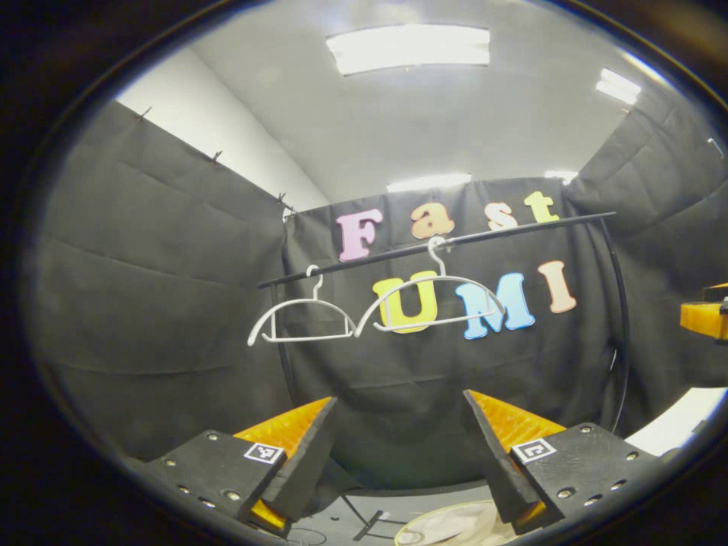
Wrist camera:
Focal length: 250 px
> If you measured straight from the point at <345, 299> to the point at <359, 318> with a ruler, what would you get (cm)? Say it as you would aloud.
Fifteen centimetres.
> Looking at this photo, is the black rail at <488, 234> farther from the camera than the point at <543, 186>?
No.
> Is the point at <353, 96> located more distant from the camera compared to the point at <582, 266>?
Yes.
